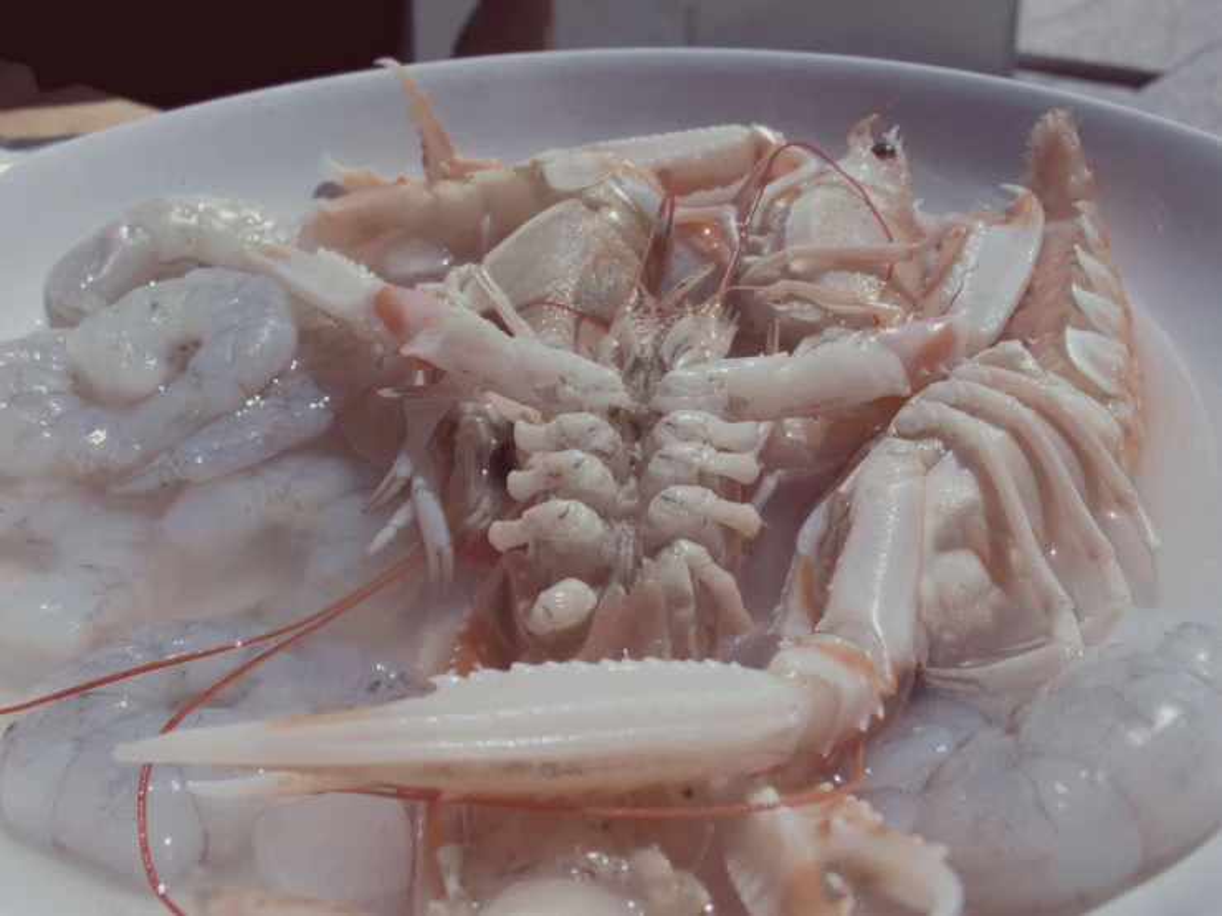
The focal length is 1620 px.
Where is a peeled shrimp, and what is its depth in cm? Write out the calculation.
Position in the image: (270, 414)
Endpoints: (114, 490), (372, 354)
Size in pixels = sqrt((372 - 114)^2 + (490 - 354)^2) = 292 px
Real size ≈ 4.1 cm
Distance from the camera = focal length * real size / size in pixels = 1620 * 4.1 / 292 = 22.7 cm
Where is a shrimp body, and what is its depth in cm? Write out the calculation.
Position in the image: (156, 252)
Endpoints: (43, 291), (268, 212)
Size in pixels = sqrt((268 - 43)^2 + (291 - 212)^2) = 238 px
Real size ≈ 3.8 cm
Distance from the camera = focal length * real size / size in pixels = 1620 * 3.8 / 238 = 25.9 cm
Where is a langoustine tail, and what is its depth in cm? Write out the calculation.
Position in the image: (1078, 288)
Endpoints: (1045, 116), (1125, 467)
Size in pixels = sqrt((1125 - 1045)^2 + (467 - 116)^2) = 360 px
Real size ≈ 5.5 cm
Distance from the camera = focal length * real size / size in pixels = 1620 * 5.5 / 360 = 24.8 cm
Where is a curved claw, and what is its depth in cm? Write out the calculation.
Position in the image: (558, 731)
Endpoints: (121, 758), (875, 705)
Size in pixels = sqrt((875 - 121)^2 + (758 - 705)^2) = 756 px
Real size ≈ 7.8 cm
Distance from the camera = focal length * real size / size in pixels = 1620 * 7.8 / 756 = 16.7 cm
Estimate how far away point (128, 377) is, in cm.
22.7
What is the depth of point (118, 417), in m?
0.227
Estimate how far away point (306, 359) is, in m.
0.237
